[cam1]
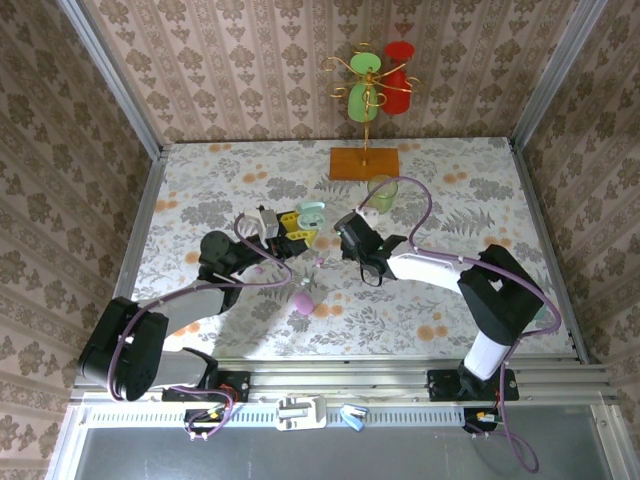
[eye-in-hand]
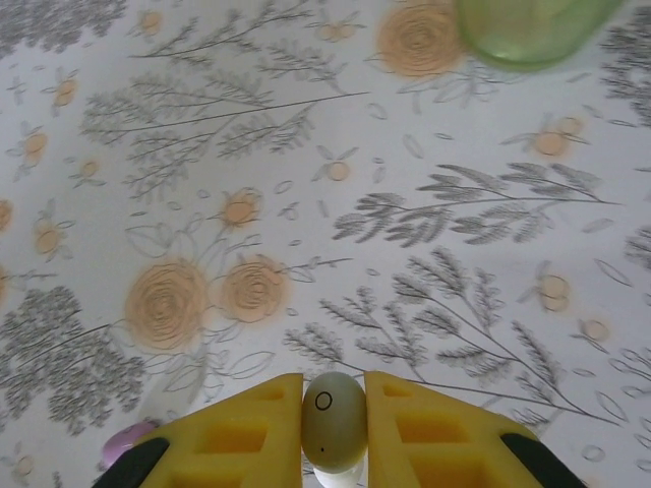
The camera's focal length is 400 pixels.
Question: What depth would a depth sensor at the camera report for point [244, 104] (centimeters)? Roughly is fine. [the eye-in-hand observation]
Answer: 20

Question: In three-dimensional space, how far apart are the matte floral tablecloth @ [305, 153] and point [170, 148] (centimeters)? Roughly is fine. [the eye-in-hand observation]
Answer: 7

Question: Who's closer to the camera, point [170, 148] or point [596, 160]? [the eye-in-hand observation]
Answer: point [596, 160]

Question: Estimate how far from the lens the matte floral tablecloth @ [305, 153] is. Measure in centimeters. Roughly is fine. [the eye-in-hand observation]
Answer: 18

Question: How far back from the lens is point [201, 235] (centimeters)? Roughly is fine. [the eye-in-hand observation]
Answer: 18

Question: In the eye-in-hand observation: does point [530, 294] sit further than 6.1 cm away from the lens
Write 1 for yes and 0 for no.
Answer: 1

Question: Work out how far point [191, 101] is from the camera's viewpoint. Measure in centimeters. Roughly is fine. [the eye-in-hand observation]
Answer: 21

